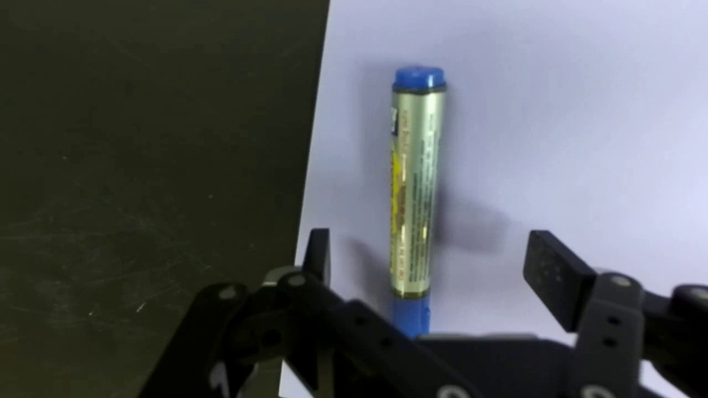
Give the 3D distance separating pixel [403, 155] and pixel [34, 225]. 7.1 in
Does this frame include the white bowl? No
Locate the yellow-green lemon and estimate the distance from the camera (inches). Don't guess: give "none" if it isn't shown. none
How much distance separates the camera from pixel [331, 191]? 7.0 in
